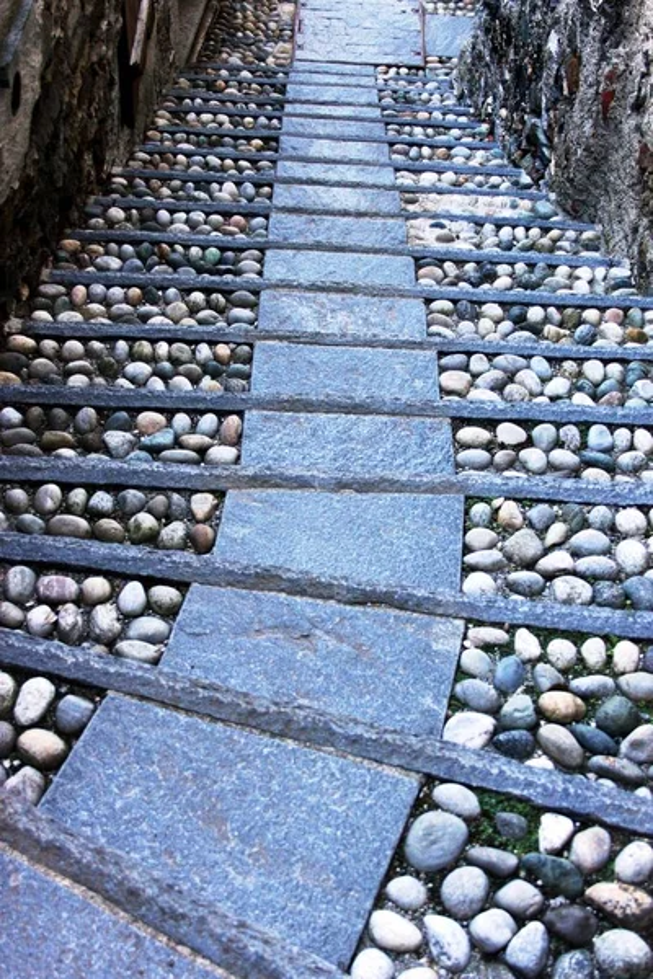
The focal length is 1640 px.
Input: Is the gray stone slab located at (237, 819)'s width under 20 cm?
Output: no
Input: Length of the small dark stone located at (554, 873) (longest side)?
Output: 9 cm
Input: The gray stone slab located at (237, 819) — depth?
Output: 219 cm
